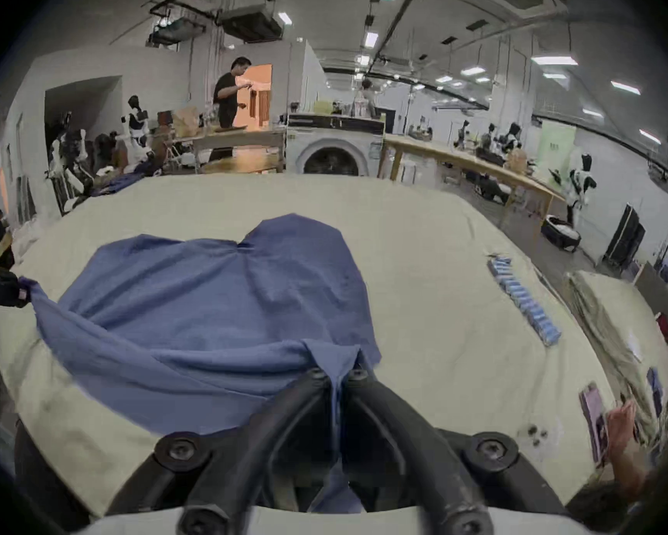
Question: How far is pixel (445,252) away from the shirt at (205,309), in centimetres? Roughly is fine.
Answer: 50 centimetres

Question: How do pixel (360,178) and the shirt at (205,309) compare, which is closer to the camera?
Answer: the shirt at (205,309)

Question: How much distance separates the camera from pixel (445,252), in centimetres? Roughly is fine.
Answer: 48 centimetres

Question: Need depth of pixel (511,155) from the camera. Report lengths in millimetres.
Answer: 1508 millimetres

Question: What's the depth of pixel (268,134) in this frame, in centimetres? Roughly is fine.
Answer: 120 centimetres

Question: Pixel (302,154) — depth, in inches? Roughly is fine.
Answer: 48 inches

